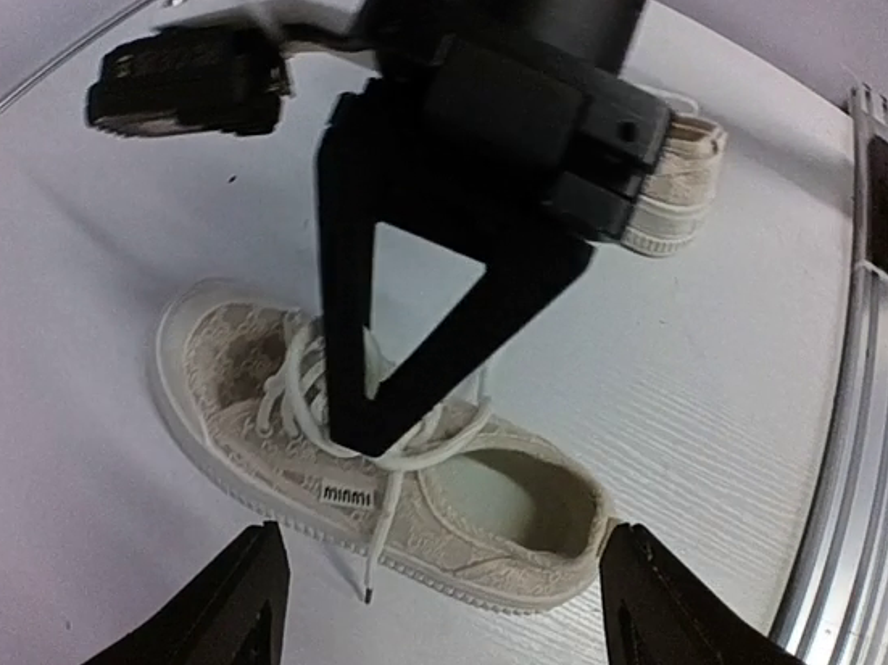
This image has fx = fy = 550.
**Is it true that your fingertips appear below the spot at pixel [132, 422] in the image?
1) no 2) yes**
2

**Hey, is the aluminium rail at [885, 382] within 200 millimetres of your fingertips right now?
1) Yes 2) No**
2

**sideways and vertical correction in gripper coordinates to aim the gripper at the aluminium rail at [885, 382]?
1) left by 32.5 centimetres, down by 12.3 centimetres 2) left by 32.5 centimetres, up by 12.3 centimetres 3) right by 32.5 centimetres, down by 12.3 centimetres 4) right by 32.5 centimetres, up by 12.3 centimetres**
3

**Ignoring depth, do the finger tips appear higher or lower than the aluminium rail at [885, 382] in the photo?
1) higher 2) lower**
2

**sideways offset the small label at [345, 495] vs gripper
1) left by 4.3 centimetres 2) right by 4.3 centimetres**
1

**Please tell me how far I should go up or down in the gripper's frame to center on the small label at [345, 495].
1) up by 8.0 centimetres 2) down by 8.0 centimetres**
2

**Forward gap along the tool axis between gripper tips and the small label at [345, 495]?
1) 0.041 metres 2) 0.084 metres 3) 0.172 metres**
2

